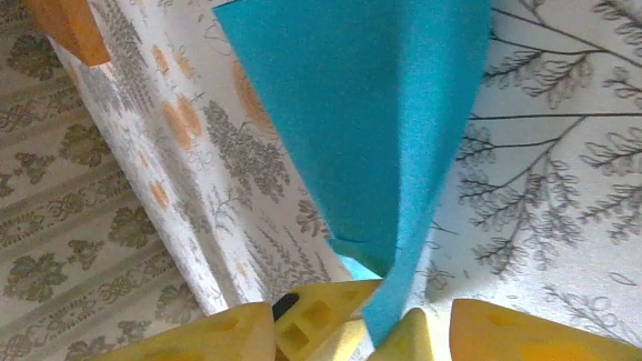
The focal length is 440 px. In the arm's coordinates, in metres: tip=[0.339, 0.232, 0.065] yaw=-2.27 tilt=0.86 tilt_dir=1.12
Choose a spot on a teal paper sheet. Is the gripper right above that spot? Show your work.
Teal paper sheet: at (360, 53)
Going straight down, the gripper lands at: (499, 208)
Offset right in the picture: about -0.044 m
Offset up in the picture: about 0.036 m
Picture right, in the arm's axes = (cos(yaw), sin(yaw)) = (cos(-2.27), sin(-2.27)) = (-0.644, -0.765)
Picture up, in the arm's axes = (-sin(yaw), cos(yaw)) = (0.765, -0.644)
Move = offset right * picture right + offset up * picture up = -0.044 * (-0.644, -0.765) + 0.036 * (0.765, -0.644) = (0.056, 0.010) m
New position = tip + move = (0.339, 0.232) + (0.056, 0.010) = (0.395, 0.242) m
Distance to move = sqrt(0.056^2 + 0.010^2) = 0.057 m
Lined up (within 0.02 m)? 0.057 >= 0.02, so no
